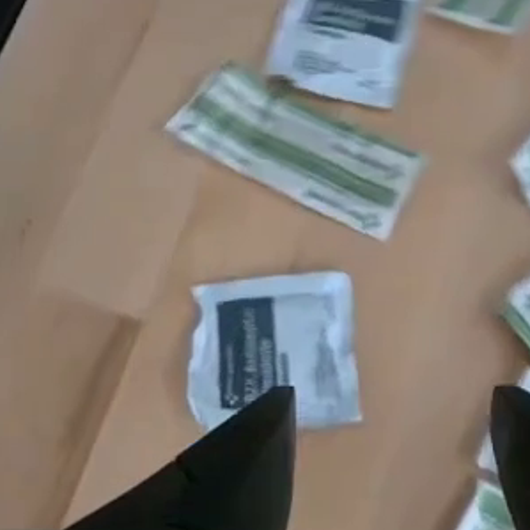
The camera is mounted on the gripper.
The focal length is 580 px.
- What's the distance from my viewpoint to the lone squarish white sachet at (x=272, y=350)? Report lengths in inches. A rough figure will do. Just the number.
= 8
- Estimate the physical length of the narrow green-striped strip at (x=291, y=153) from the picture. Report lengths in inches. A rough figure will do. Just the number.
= 3
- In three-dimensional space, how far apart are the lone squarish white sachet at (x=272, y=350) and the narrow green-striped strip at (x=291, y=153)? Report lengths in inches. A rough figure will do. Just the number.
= 3
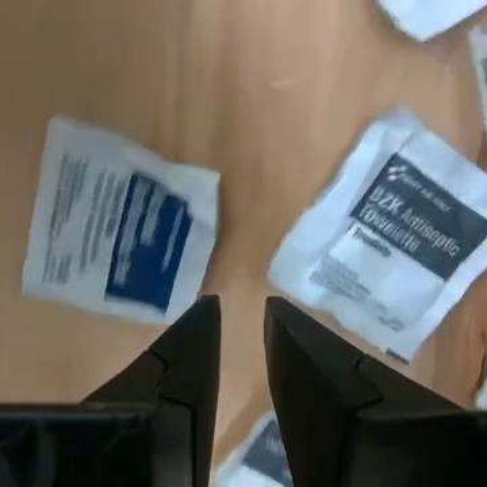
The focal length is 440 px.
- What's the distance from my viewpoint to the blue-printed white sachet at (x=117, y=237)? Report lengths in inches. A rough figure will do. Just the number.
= 5
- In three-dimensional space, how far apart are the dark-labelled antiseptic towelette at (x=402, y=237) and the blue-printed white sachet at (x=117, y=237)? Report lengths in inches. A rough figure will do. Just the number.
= 3
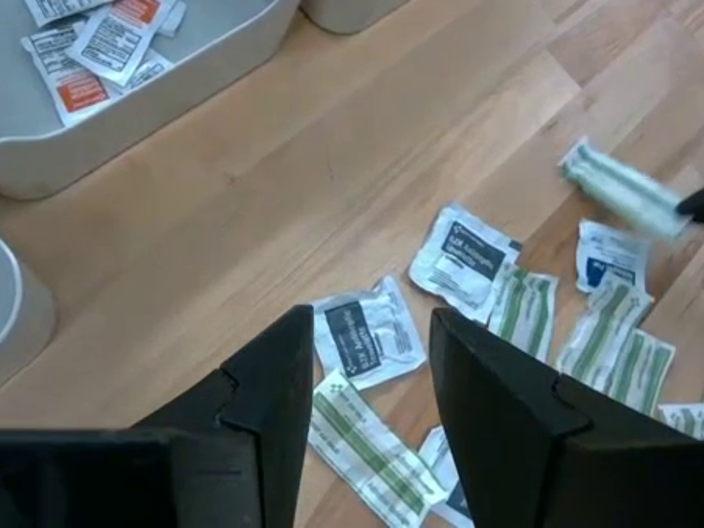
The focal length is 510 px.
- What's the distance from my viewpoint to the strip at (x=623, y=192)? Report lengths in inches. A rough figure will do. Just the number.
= 13
